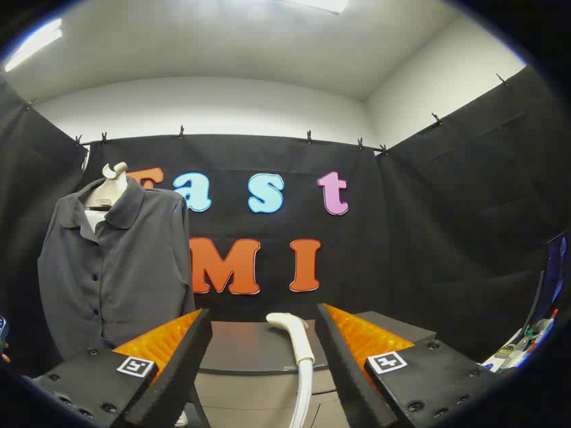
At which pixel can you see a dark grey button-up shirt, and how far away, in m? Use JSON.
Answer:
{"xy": [116, 272], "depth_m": 0.370}

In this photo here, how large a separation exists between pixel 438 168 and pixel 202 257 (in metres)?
1.49

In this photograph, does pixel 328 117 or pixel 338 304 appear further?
pixel 328 117

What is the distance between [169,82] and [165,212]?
2533 mm

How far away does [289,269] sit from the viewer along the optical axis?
1153 mm

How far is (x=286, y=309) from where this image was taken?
3.545 feet

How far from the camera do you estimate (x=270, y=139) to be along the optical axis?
1.38m

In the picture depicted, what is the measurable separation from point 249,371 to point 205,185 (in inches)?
41.59

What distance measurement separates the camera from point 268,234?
116.9cm

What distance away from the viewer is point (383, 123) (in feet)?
7.31

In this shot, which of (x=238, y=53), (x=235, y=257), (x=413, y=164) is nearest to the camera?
(x=235, y=257)

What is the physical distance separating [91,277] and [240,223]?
0.84 meters

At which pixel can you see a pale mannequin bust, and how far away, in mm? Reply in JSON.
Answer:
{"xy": [109, 187], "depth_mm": 447}

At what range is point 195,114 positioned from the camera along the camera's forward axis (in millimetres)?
1848

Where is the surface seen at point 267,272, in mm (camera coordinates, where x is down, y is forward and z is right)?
(348, 1106, -90)

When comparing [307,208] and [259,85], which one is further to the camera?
[259,85]

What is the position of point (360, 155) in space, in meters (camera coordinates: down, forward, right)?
(-0.498, 1.534, 0.574)

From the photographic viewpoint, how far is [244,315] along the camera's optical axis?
3.273 feet

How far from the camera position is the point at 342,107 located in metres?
2.48

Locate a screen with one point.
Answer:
[550, 286]
